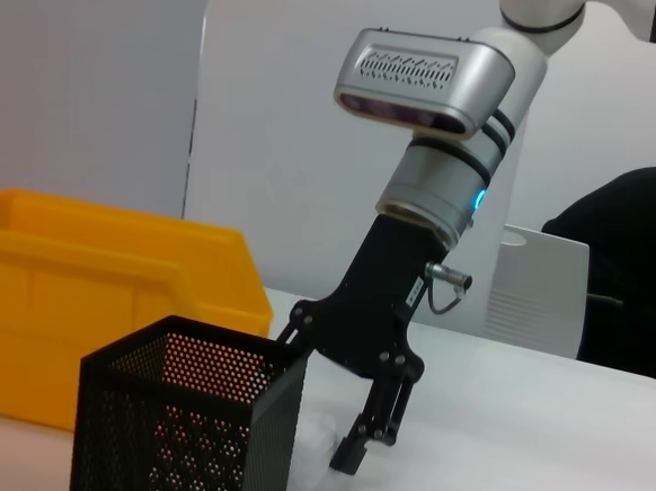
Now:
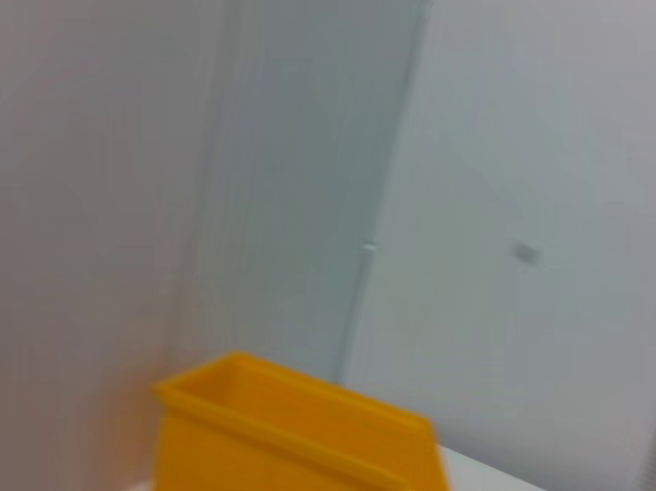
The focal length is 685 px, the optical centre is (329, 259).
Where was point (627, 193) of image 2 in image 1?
[453, 0]
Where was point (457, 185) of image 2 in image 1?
[278, 11]
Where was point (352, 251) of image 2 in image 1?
[170, 96]
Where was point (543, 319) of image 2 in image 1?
[383, 148]
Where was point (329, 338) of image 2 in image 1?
[160, 197]
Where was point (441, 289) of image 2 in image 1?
[276, 132]
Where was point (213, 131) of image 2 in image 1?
out of view
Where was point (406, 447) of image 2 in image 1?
[219, 263]
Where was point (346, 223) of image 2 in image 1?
[155, 59]
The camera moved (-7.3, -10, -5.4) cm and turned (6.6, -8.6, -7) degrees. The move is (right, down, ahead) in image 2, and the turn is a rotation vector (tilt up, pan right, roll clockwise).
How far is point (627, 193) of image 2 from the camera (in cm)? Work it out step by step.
Match in image 1: (453, 0)
Lens distortion: small
Without the rotation = (453, 0) rotated by (-6.6, 8.6, 7) degrees = (583, 101)
Disparity in y = 101 - 193 = -92 px
Pixels from centre = 101 - 259 = -158 px
Depth = (focal length * move down - pixels from centre * move ahead) / disparity = (685 * (-10) - (-158) * (-5.4)) / (-92) = (-6850 - 853.2) / (-92) = -7703.2 / (-92) = 83.7 cm
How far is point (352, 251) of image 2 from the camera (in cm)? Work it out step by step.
Match in image 1: (170, 96)
Lens distortion: small
Without the rotation = (170, 96) rotated by (-6.6, 8.6, 7) degrees = (293, 169)
Disparity in y = 169 - 251 = -82 px
Pixels from centre = 169 - 259 = -90 px
Depth = (focal length * move down - pixels from centre * move ahead) / disparity = (685 * (-10) - (-90) * (-5.4)) / (-82) = (-6850 - 486) / (-82) = -7336 / (-82) = 89.5 cm
